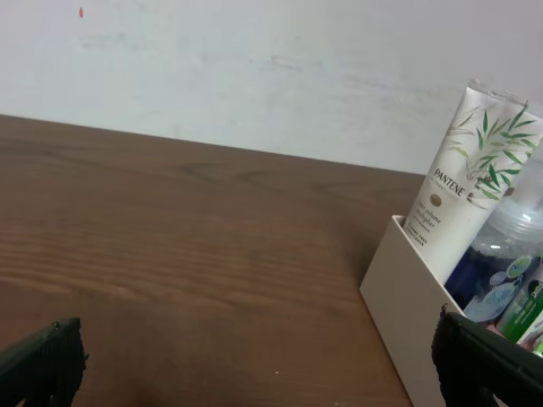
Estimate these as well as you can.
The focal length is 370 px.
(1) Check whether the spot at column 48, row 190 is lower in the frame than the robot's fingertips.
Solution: no
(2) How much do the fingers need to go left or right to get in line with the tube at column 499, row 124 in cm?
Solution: right by 16.3 cm
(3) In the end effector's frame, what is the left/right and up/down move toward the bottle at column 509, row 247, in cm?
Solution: right by 20.7 cm / down by 8.7 cm
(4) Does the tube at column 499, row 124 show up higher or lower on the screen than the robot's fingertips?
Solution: higher
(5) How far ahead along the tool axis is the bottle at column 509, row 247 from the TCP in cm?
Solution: roughly 17.8 cm
